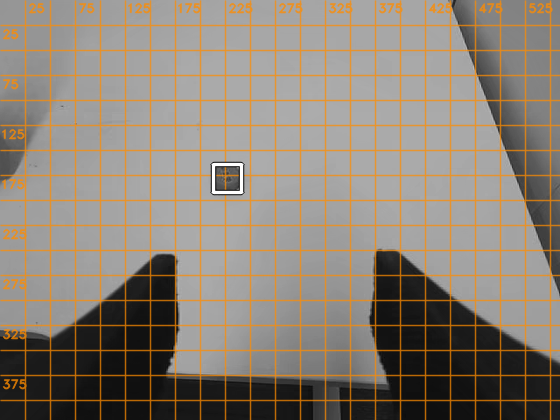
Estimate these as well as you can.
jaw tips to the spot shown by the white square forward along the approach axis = 28.9 cm
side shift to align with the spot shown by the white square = left 4.5 cm
